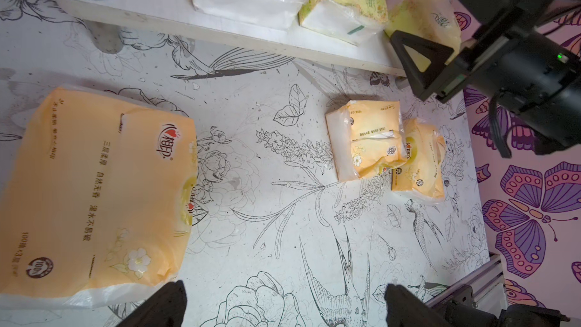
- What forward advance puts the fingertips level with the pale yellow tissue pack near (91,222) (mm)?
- approx. 49 mm
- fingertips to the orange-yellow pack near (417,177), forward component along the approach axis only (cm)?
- approx. 24.8 cm
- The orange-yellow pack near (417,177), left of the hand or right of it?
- right
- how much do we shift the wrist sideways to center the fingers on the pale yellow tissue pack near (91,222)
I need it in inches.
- left 5.0 in
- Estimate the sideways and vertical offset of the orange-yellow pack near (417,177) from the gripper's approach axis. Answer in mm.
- right 216 mm, down 74 mm
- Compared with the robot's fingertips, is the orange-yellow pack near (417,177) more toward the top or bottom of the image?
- top
